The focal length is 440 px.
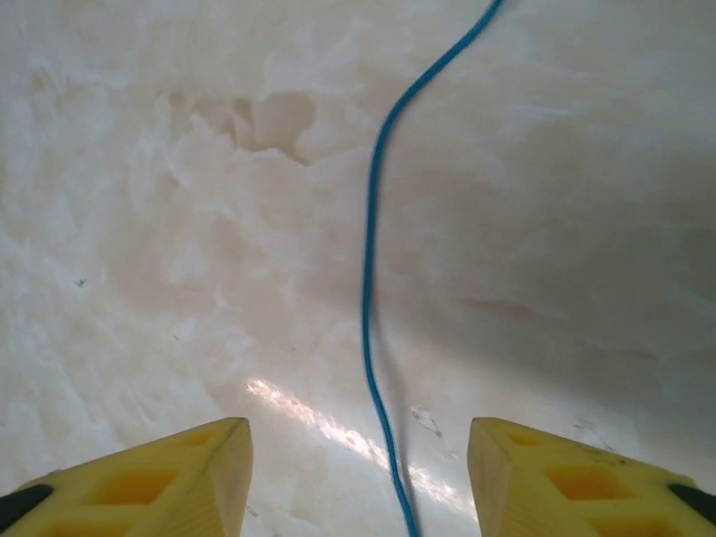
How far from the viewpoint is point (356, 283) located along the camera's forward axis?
0.537 feet

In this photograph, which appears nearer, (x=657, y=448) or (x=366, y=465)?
(x=657, y=448)

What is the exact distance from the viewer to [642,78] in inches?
5.19

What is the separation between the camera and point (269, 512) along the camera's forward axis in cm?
17.5

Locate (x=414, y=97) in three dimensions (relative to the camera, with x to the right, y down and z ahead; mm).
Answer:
(20, -63, 157)

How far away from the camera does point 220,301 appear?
0.18 meters

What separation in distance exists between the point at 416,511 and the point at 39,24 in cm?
29.4

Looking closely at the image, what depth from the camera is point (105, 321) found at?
0.683ft

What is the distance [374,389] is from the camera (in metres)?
0.16

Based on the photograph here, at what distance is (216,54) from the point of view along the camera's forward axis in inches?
7.40

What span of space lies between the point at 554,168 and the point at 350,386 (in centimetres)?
10.3

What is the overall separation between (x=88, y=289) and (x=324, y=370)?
0.13m

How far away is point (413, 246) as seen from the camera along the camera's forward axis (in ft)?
0.51

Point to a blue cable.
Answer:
[366, 291]

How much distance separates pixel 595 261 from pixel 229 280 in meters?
0.14

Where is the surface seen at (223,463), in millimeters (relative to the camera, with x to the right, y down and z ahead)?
(-24, 34, 77)

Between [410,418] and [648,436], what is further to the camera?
[410,418]
